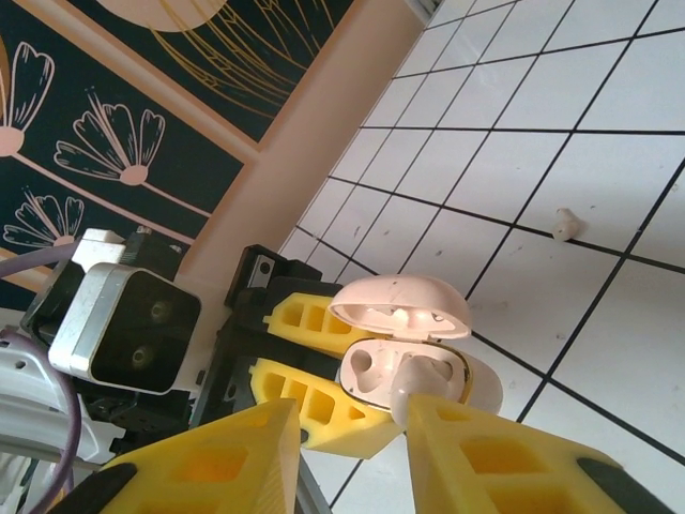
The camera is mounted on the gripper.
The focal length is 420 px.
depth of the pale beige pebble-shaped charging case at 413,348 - 0.136 m
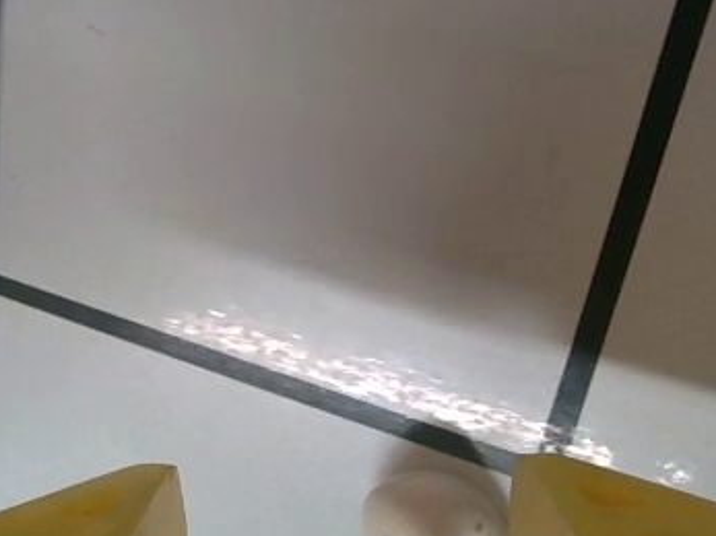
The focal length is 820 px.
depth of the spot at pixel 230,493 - 0.140 m
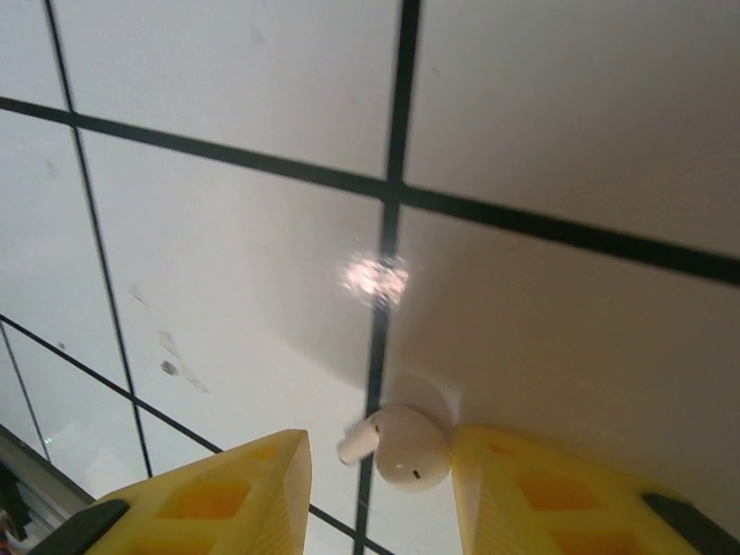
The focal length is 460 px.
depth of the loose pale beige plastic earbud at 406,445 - 0.094 m
